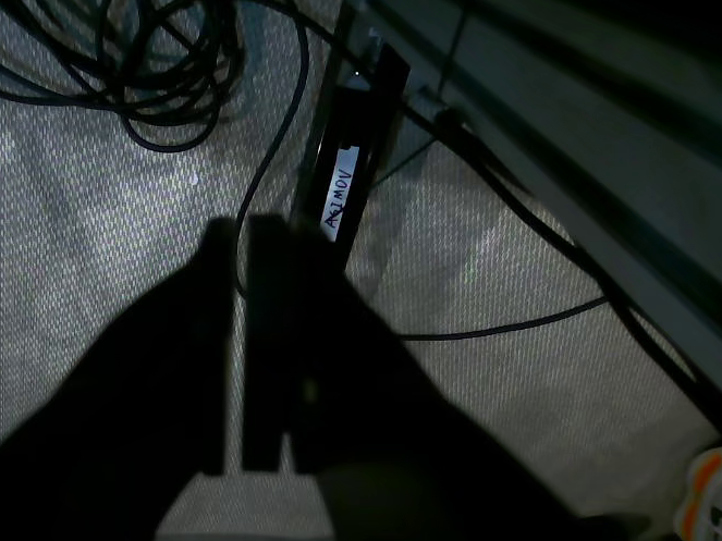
Could you estimate how much farther the spot at (631,416) is from the camera than the spot at (25,166)? 39.8 centimeters
Could you estimate how much farther the spot at (515,286) is from the camera than the spot at (121,161)? 19.3 centimeters
Could you estimate how much farther the spot at (664,508) is from the camera than the spot at (448,3)? 80.9 centimeters
What is the distance between the spot at (664,508) and the spot at (448,3), measured point to point? 111.9 centimeters
Distance of the spot at (188,26) from the lens? 57.4 centimeters
